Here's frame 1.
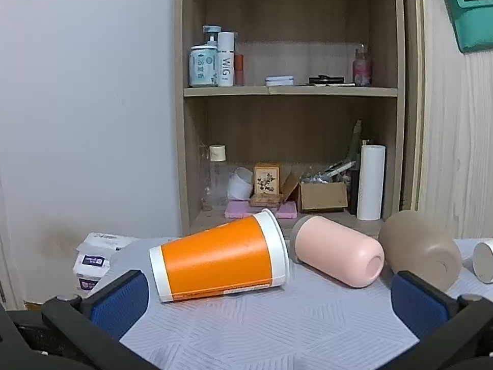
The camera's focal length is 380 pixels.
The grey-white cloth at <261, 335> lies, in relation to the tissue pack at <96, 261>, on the right side of it in the image.
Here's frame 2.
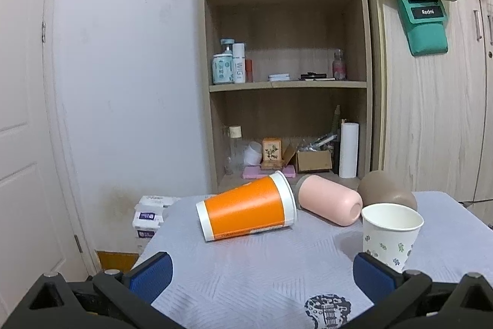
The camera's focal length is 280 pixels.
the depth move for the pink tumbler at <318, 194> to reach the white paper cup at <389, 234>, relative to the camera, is closer
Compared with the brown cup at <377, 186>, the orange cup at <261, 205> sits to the left in the photo.
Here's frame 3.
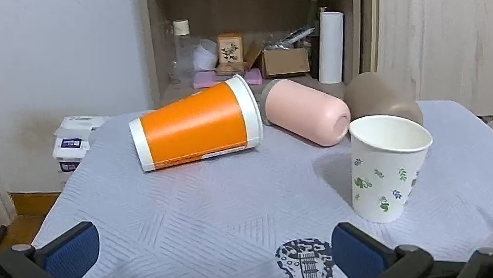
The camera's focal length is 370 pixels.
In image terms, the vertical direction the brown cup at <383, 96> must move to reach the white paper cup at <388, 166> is down.
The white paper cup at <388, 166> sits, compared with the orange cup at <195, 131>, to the right in the photo.
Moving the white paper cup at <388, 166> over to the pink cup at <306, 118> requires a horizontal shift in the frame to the left.
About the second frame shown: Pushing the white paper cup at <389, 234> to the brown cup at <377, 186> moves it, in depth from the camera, farther
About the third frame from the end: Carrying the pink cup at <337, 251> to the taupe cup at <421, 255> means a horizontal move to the right in the frame.
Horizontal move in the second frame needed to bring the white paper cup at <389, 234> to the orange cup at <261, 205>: left.
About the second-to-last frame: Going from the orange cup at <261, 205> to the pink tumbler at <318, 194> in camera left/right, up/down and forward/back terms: 9.5 centimetres right, 1.3 centimetres up and 5.7 centimetres forward.
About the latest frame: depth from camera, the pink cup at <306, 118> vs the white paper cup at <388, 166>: farther
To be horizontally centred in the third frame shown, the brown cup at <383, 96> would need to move left.
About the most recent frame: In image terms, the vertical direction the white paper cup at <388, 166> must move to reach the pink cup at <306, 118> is up.
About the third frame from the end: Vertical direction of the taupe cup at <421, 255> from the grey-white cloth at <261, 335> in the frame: up
